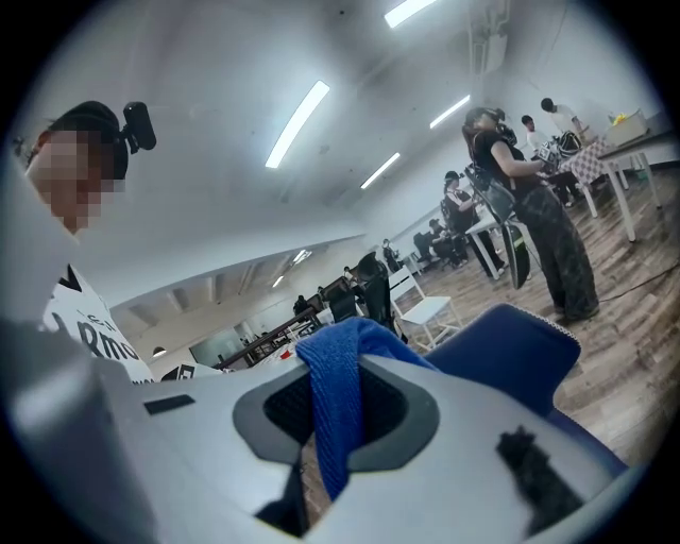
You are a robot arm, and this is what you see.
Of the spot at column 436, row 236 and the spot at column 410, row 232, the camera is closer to the spot at column 436, row 236.
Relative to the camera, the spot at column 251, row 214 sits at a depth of 9 feet.
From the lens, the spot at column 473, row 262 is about 9 feet away.
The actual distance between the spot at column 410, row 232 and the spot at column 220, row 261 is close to 16 feet.
